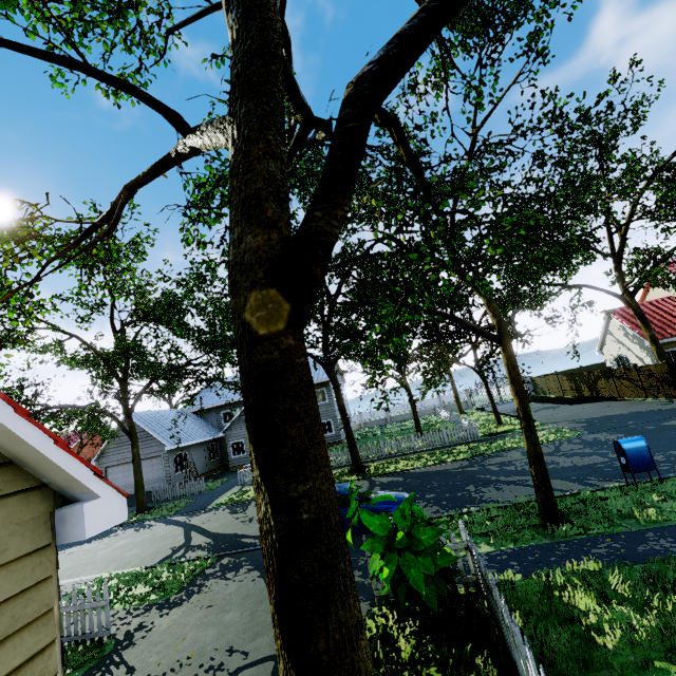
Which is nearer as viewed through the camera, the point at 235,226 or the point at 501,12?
the point at 235,226

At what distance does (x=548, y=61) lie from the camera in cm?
702

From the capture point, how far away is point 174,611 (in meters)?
7.98

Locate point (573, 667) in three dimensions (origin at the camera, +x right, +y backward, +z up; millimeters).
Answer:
(2860, -4113, -4004)

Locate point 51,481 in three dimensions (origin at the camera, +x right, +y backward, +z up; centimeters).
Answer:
(-258, -304, -129)

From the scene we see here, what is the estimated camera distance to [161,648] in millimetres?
6605

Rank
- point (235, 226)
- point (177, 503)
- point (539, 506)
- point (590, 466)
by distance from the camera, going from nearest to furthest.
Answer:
1. point (235, 226)
2. point (539, 506)
3. point (590, 466)
4. point (177, 503)

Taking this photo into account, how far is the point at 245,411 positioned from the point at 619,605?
6933 millimetres

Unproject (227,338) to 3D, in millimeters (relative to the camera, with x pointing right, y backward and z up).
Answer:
(-6771, -20734, -32)

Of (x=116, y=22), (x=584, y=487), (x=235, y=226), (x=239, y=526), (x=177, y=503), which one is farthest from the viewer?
(x=177, y=503)

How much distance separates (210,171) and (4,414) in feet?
14.5

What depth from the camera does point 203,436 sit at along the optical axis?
30.3m

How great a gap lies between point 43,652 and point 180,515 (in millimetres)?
18370

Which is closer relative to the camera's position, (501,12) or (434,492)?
(501,12)

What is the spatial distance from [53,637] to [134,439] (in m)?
22.1

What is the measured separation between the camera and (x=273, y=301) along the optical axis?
1773mm

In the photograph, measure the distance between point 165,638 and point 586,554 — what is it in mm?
8692

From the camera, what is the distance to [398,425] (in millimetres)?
37969

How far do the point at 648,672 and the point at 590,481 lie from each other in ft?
26.2

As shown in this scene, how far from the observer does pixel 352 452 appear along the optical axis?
62.5ft

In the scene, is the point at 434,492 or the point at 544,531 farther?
the point at 434,492

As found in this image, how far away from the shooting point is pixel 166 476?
2562 centimetres

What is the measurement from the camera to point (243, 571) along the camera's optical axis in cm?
938
